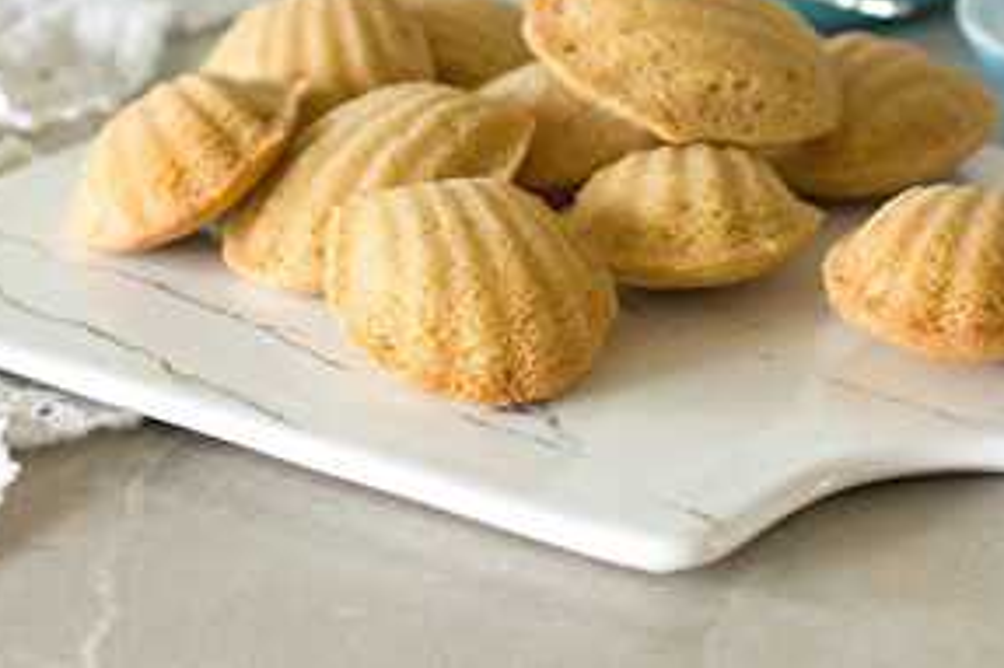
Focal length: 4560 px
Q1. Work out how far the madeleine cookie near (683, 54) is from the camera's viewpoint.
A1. 110.7 centimeters.

